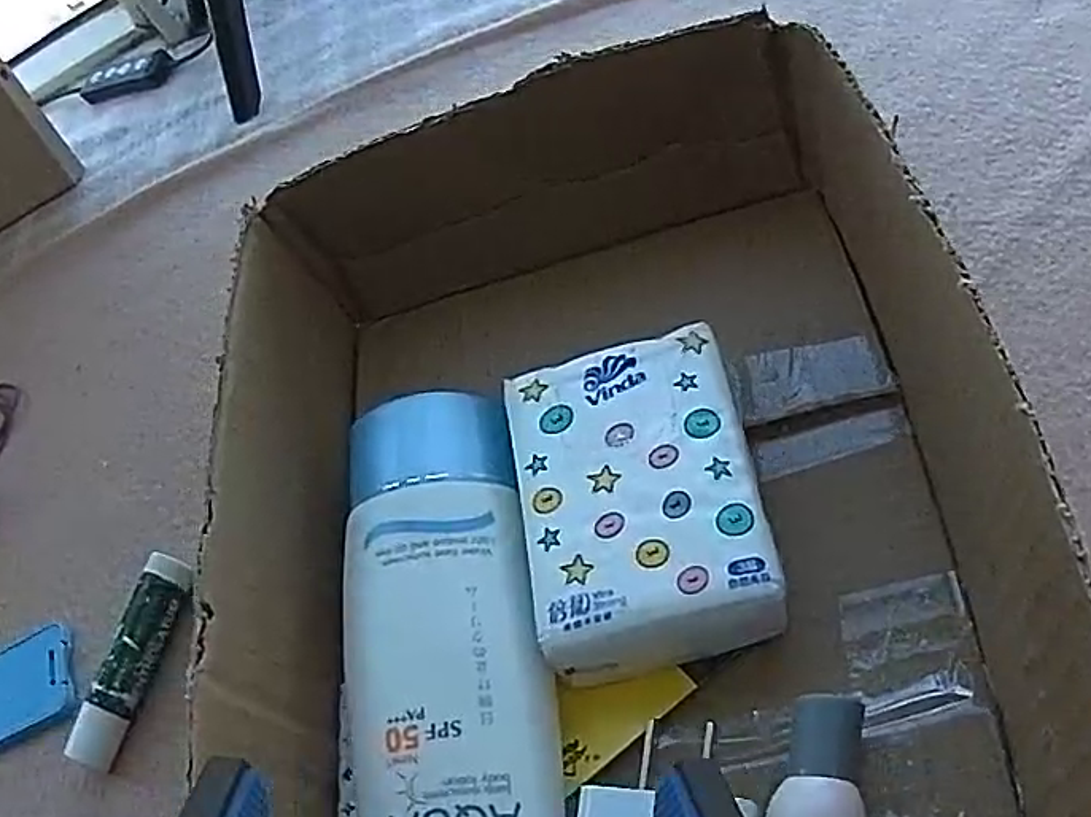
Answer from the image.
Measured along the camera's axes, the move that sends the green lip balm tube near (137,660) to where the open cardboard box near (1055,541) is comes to 19.2 cm right, 3.5 cm up and 13.1 cm back.
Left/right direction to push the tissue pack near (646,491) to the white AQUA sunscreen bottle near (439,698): left.
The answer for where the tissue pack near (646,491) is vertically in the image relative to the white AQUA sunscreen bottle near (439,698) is up.
